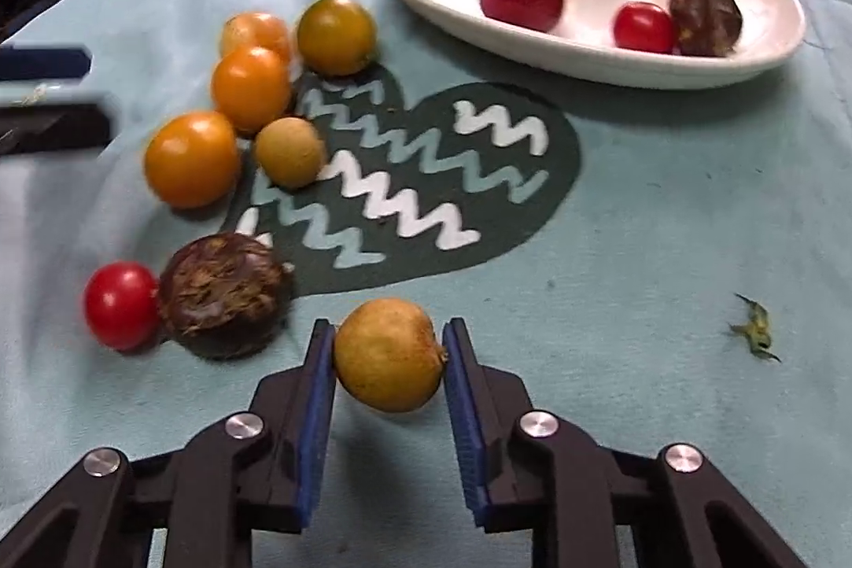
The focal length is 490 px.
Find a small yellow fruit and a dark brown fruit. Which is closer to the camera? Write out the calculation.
Small yellow fruit: at (389, 363), depth ≈ 10.5 cm
Dark brown fruit: at (224, 295), depth ≈ 13.4 cm
Comparison: 10.5 < 13.4
Closer to the camera: small yellow fruit
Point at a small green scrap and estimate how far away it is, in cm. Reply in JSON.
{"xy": [753, 327], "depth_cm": 11.8}
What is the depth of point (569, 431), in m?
0.074
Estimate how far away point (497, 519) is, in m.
0.065
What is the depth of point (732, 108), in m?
0.181
